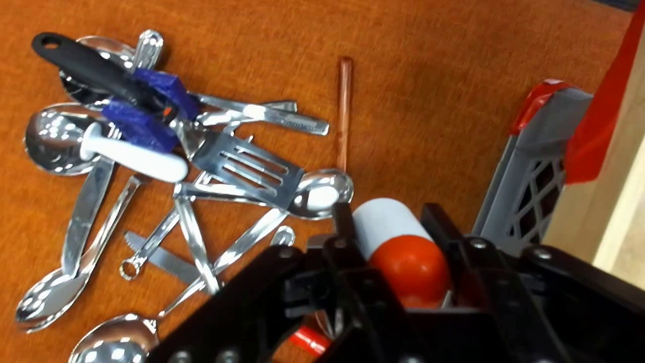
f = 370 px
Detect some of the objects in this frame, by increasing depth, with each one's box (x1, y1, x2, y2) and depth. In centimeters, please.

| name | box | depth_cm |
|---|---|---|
| gray plastic basket | [472, 88, 592, 256] | 27.6 |
| blue plastic block | [102, 69, 199, 152] | 29.2 |
| metal spoon | [59, 30, 163, 110] | 32.3 |
| white-handled utensil | [80, 123, 188, 183] | 32.4 |
| brown wooden stick | [336, 57, 353, 171] | 32.4 |
| metal spoon | [68, 226, 295, 363] | 33.2 |
| metal spoon | [16, 174, 149, 333] | 33.3 |
| metal table knife | [61, 157, 114, 277] | 33.8 |
| metal table knife | [124, 231, 201, 284] | 33.9 |

